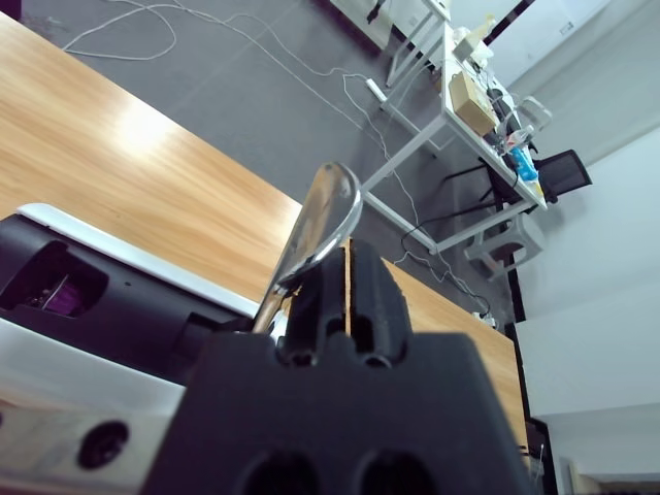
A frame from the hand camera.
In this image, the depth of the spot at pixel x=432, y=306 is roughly 682 mm.
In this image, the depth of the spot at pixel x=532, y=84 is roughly 3529 mm.
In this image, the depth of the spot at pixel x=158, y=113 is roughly 479 mm.
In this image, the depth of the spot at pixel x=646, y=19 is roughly 2805 mm.
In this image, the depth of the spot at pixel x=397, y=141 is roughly 2561 mm.
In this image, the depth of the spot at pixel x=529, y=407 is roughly 1991 mm.
